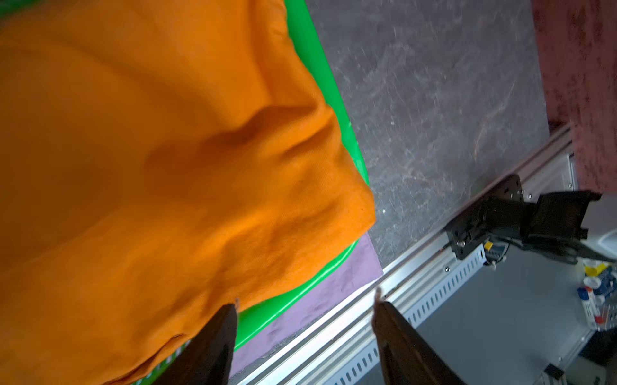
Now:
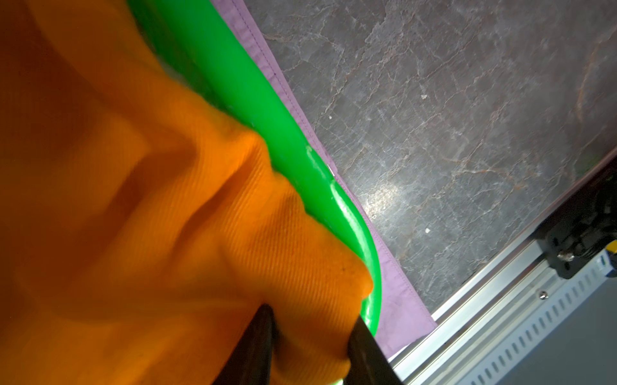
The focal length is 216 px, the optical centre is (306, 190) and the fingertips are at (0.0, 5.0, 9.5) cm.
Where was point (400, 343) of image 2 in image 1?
[360, 282]
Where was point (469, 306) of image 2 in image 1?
[404, 269]
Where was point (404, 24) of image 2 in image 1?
[386, 76]
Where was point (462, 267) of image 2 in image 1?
[402, 241]
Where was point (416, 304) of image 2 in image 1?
[373, 255]
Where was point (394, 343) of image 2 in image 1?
[356, 281]
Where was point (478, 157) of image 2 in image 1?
[418, 169]
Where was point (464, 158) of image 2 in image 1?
[410, 168]
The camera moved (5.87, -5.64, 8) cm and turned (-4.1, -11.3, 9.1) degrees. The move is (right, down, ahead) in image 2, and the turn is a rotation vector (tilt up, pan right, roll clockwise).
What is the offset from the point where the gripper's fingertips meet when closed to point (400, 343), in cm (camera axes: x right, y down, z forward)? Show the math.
In image 1: (360, 282)
Lens distortion: small
Without the rotation = (360, 282) rotated by (4.1, 11.3, -9.1) degrees = (420, 257)
Disparity in y = 257 − 343 = -86 px
Pixels from centre = 257 − 190 = 67 px
Depth = (focal length × move down − pixels from centre × move ahead) / disparity = (216 × (-5.64) − 67 × 8) / (-86) = (-1218.24 − 536) / (-86) = -1754.24 / (-86) = 20.4 cm
Right of the camera ≈ 8.9 cm
Down from the camera ≈ 13.5 cm
Offset = (right, down, depth) − fingertips = (8.9, 13.5, 20.4) − (0.0, 5.0, 9.5) = (8.9, 8.5, 10.9) cm
Is that point where the fingertips would close? no
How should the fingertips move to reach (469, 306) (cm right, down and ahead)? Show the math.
In image 1: (404, 269)
Lens distortion: small
Without the rotation = (404, 269) rotated by (4.1, 11.3, -9.1) degrees = (470, 239)
Disparity in y = 239 − 306 = -67 px
Pixels from centre = 239 − 190 = 49 px
Depth = (focal length × move down − pixels from centre × move ahead) / disparity = (216 × (-5.64) − 49 × 8) / (-67) = (-1218.24 − 392) / (-67) = -1610.24 / (-67) = 24.0 cm
Right of the camera ≈ 18.2 cm
Down from the camera ≈ 12.1 cm
Offset = (right, down, depth) − fingertips = (18.2, 12.1, 24.0) − (0.0, 5.0, 9.5) = (18.2, 7.1, 14.5) cm
Is that point where the fingertips would close? no
